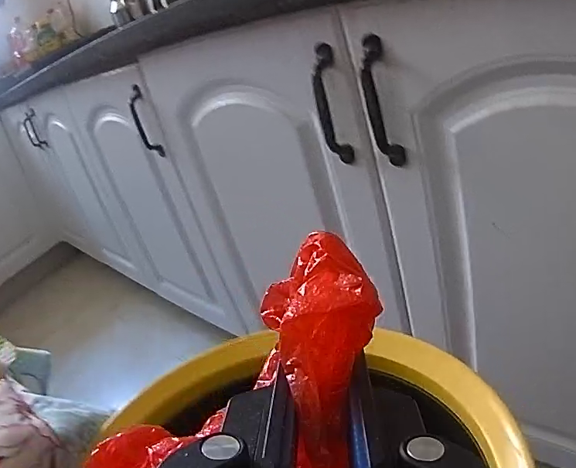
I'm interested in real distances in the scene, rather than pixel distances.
<question>Can you estimate how far the spot at [82, 0] is from the spot at [15, 380]? Round it. Answer in a sentence.</question>
<answer>The estimated distance from the spot at [82, 0] to the spot at [15, 380] is 194 centimetres.</answer>
<question>The spot at [98, 121] or the spot at [26, 246]: which one is farther away from the camera? Answer in a sentence.</question>
<answer>Out of the spot at [98, 121] and the spot at [26, 246], the one further from the camera is the spot at [26, 246].</answer>
<question>Let me know whether the spot at [401, 63] is farther from the camera than 20 centimetres. True or false?</question>
<answer>True.</answer>
